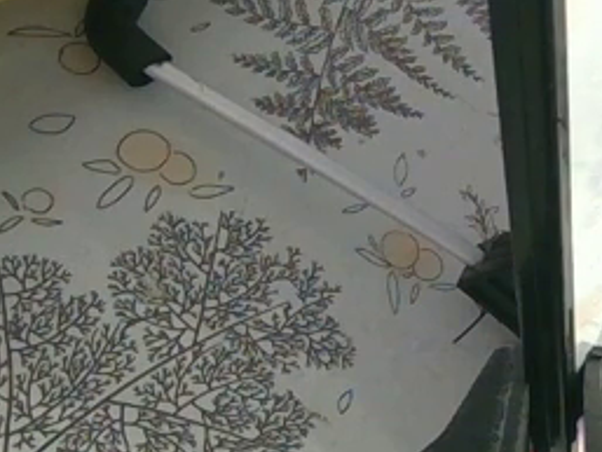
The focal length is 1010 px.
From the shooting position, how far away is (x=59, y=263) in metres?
0.213

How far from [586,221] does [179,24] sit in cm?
15.1

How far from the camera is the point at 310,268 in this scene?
0.231 m

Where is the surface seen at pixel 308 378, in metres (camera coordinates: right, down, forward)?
(0.002, 0.032, 0.220)

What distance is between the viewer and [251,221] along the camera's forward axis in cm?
23.2

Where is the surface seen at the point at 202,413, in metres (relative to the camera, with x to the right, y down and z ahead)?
(-0.018, 0.037, 0.209)

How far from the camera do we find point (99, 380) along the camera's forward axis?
0.674ft

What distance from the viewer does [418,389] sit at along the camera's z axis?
0.227 metres

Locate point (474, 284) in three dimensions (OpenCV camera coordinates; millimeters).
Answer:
(42, 14, 242)

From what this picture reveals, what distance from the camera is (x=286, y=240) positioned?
0.765 feet

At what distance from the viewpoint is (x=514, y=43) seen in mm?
90

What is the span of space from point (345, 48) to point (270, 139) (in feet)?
0.127

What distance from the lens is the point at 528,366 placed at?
0.124 meters

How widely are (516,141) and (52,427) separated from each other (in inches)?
5.03

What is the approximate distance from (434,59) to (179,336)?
10.8 cm

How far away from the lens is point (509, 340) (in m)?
0.241
